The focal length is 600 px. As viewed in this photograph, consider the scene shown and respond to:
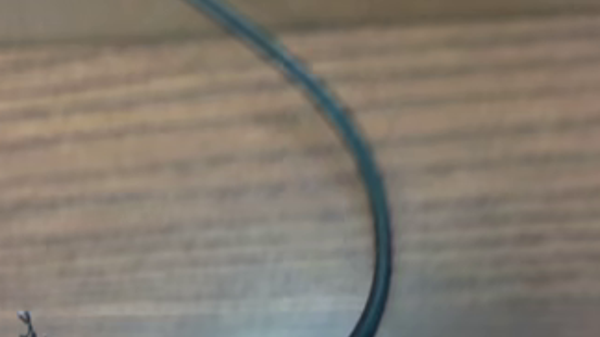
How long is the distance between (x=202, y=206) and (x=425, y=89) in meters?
0.070

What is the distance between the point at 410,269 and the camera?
0.148 metres

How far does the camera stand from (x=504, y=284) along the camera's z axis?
146mm

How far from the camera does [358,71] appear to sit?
175mm

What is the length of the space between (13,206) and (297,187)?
7.8 centimetres

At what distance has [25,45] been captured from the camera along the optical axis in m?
0.186

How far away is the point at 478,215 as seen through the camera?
0.504 ft

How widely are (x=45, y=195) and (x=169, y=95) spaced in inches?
1.76

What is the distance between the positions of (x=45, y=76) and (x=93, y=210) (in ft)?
0.163

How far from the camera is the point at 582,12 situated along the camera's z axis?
180mm

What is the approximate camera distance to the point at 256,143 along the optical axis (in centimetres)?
16.6

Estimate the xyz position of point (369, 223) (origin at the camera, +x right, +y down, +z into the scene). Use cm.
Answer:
(1.8, 1.4, 15.4)

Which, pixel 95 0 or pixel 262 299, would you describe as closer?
pixel 262 299

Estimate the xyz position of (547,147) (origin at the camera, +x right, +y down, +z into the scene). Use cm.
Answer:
(6.5, -0.6, 16.1)

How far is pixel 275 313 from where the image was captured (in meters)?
0.145

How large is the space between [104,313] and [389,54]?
0.106 metres

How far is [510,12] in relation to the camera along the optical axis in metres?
0.181

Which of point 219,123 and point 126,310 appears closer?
point 126,310

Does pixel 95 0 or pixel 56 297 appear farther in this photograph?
pixel 95 0

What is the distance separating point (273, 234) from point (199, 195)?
0.076ft

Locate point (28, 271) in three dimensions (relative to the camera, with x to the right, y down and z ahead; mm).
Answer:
(-71, 27, 153)
